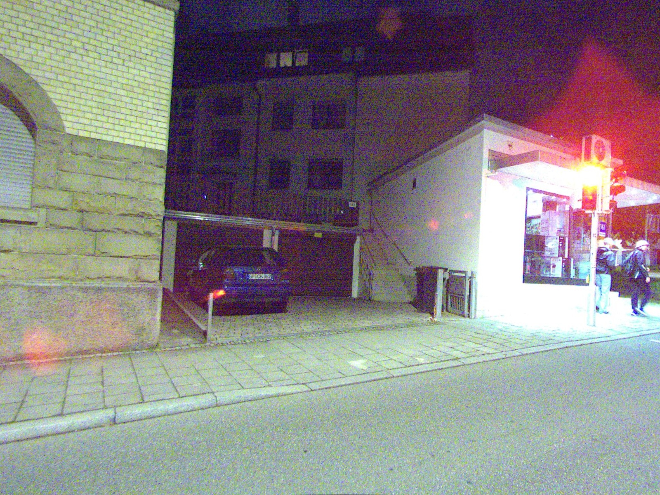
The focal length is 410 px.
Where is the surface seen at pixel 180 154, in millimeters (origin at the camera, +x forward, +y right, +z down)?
(20247, -7311, -4383)

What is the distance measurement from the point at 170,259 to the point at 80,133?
7087 millimetres

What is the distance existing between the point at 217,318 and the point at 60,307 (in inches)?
116

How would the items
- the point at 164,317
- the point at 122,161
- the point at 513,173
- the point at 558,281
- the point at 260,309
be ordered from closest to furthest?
the point at 122,161 → the point at 164,317 → the point at 260,309 → the point at 513,173 → the point at 558,281

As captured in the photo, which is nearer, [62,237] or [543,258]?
[62,237]

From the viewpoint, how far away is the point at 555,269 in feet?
34.6

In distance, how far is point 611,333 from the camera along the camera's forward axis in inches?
293

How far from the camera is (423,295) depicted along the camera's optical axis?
979 cm

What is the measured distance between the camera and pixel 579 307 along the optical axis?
1010 cm

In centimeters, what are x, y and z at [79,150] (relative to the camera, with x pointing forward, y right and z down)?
(528, -317, -118)

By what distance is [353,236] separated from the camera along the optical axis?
13664 mm

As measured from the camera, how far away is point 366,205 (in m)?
17.4

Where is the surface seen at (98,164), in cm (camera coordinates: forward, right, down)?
(535, -298, -103)

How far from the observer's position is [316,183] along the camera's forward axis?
18834 millimetres

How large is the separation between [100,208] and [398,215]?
9623 mm

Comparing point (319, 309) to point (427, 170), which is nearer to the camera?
point (319, 309)

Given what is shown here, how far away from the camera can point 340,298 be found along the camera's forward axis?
1126 cm

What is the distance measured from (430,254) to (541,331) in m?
4.11

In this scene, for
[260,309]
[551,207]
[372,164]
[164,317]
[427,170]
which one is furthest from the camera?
[372,164]

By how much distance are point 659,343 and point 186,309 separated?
868 centimetres

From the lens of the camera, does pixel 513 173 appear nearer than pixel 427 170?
Yes

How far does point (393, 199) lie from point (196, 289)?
7457mm

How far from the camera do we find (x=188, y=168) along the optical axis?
19.9 metres
